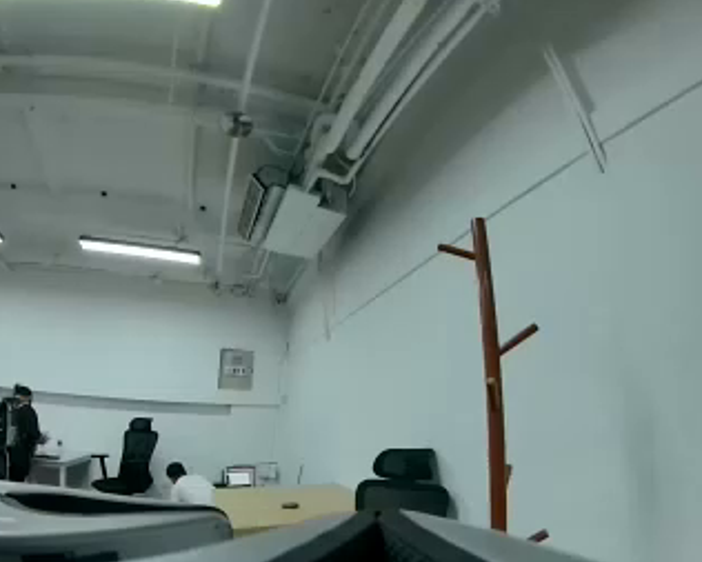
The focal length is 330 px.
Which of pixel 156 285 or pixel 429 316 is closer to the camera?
pixel 429 316

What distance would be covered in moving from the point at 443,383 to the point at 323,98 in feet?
5.809

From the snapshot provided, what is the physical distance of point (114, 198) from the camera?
2.553 m

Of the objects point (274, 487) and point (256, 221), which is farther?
point (256, 221)

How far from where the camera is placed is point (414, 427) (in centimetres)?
142.4

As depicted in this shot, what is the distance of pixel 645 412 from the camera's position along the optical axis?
1.949 ft

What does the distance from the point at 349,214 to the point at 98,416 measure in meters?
3.147

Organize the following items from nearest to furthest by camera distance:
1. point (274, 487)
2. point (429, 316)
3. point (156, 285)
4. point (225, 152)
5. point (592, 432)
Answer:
point (592, 432) < point (429, 316) < point (274, 487) < point (225, 152) < point (156, 285)

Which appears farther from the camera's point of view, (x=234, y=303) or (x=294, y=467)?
(x=234, y=303)

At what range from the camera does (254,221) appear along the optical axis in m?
2.349

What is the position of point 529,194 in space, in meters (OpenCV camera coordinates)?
(0.605, -0.317, 1.074)

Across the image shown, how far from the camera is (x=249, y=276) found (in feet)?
11.326

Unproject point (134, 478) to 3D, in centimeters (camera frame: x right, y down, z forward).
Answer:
(-215.3, 179.5, 261.1)

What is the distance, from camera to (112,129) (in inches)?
79.02

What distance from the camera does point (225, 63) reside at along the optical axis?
5.861ft

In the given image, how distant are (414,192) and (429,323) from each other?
28.22 inches

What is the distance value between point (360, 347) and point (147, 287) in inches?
105.23

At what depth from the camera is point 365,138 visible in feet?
5.463

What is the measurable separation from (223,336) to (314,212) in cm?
201.1

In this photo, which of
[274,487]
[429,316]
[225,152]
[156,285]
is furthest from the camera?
[156,285]

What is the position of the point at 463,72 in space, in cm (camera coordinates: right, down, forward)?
(51.9, -104.1, 151.7)

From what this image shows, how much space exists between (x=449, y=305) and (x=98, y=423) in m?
3.565

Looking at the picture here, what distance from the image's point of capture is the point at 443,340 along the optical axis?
1366mm
